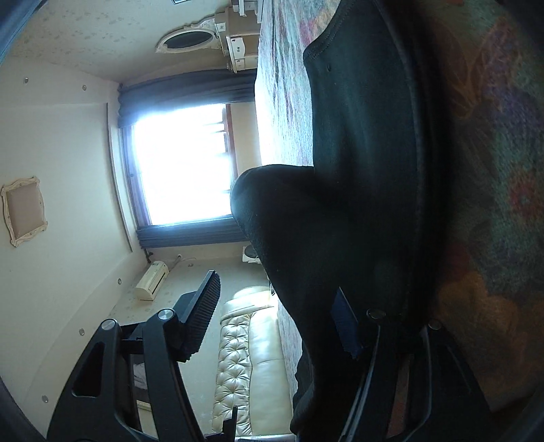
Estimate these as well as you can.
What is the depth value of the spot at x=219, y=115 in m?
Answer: Somewhere near 2.90 m.
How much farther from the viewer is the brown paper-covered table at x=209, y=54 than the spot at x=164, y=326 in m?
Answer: The camera can't see the brown paper-covered table from here.
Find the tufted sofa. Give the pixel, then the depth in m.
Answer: x=245, y=357, 1.41 m
